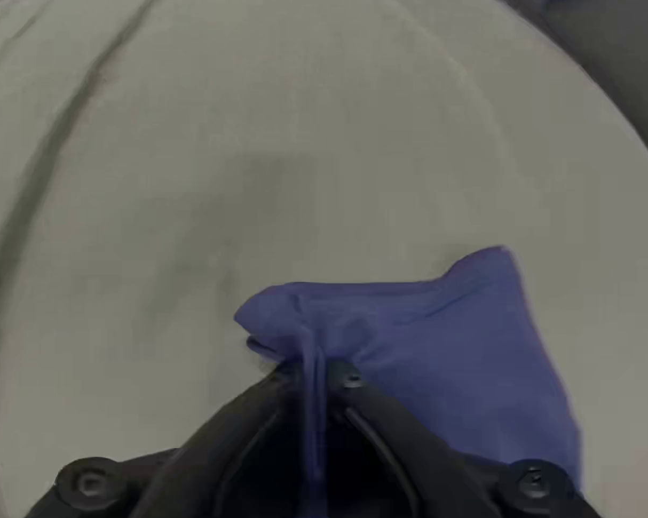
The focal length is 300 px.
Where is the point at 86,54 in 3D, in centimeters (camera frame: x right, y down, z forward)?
(-22.6, -18.9, 18.3)

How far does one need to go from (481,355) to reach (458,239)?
0.223ft

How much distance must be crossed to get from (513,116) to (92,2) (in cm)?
56.9

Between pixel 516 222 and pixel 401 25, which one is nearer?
pixel 516 222

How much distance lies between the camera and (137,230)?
13.4 cm

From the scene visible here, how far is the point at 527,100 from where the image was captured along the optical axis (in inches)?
11.04

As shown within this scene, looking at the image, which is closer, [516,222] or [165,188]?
[165,188]

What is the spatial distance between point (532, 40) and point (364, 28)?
51.7 centimetres

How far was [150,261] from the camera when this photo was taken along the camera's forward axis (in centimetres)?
13.0

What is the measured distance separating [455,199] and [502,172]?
0.067 meters

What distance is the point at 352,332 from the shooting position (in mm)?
138

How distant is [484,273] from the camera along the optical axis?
0.535ft

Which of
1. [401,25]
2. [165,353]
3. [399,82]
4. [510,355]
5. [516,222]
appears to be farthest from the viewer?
[401,25]

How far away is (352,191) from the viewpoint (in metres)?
0.168

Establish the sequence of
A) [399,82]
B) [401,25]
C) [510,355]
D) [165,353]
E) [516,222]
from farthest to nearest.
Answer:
1. [401,25]
2. [399,82]
3. [516,222]
4. [510,355]
5. [165,353]

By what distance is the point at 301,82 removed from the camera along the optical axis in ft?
0.662

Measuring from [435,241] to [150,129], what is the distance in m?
0.188

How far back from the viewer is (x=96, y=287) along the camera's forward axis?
0.119 m

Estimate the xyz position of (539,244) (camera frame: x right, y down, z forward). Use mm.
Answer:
(155, -7, 184)

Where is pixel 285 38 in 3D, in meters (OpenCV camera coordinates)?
(-0.034, -0.203, 0.229)

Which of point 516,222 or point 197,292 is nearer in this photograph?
point 197,292

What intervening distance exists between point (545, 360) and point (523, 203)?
0.376 feet

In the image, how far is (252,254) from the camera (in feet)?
0.467
